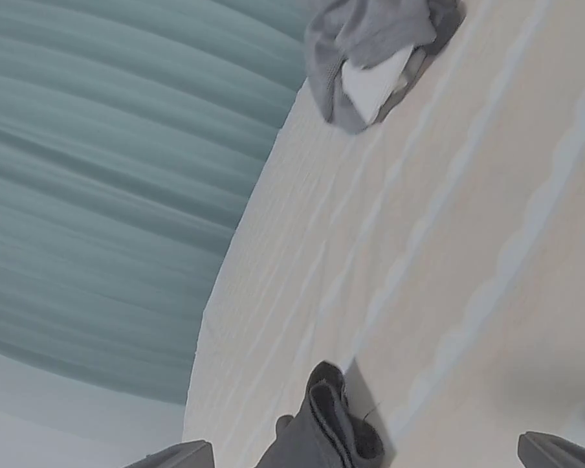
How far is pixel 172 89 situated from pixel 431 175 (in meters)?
1.535

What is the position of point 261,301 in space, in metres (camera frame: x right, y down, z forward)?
(-0.055, 0.114, 0.570)

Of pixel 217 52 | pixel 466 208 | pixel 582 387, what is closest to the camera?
pixel 582 387

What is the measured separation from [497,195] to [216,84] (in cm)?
154.1

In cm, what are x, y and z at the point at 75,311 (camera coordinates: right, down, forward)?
(-141.5, 45.0, 198.6)

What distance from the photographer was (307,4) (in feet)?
1.227

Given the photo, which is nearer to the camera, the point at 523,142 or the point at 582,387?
the point at 582,387

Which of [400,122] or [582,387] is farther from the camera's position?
[400,122]

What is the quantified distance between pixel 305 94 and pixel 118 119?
990mm

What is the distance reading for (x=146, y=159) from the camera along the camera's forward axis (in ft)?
5.290

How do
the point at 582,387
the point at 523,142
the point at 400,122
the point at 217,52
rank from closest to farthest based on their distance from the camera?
the point at 582,387 < the point at 523,142 < the point at 400,122 < the point at 217,52

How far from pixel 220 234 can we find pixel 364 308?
1.636 m

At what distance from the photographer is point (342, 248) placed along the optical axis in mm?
323

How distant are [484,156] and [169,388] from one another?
2703mm

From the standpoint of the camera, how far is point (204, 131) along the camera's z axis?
157.5cm

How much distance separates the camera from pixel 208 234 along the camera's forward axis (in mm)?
1818

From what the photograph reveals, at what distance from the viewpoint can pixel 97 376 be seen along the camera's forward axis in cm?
226.2

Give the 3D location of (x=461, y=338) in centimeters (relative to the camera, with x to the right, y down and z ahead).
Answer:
(8.3, 5.1, 14.7)

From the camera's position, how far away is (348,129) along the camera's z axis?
0.410m

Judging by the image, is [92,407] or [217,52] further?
[92,407]

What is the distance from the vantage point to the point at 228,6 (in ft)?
4.349

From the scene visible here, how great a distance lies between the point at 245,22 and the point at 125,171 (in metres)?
0.889

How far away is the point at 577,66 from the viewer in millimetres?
127
